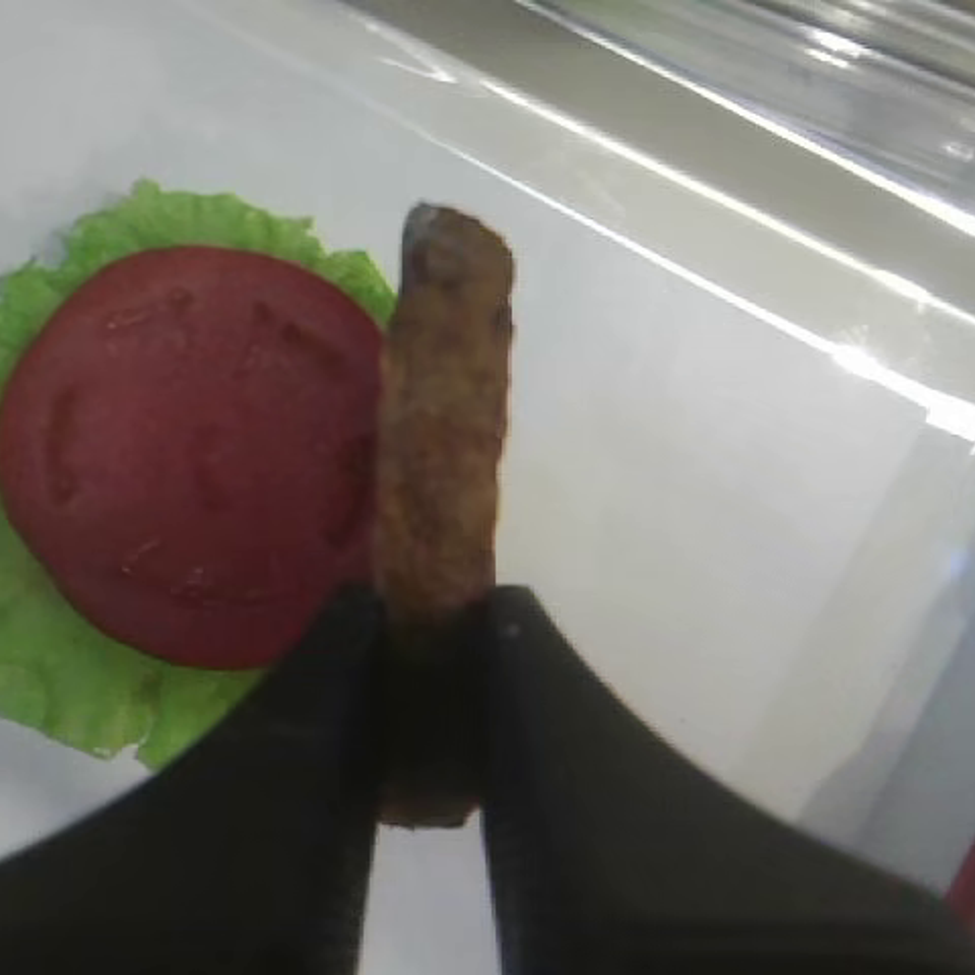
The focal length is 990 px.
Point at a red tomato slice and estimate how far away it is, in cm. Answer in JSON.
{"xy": [183, 435], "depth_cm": 20.0}
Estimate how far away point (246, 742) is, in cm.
8.1
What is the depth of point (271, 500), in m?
0.20
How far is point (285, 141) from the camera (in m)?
0.22
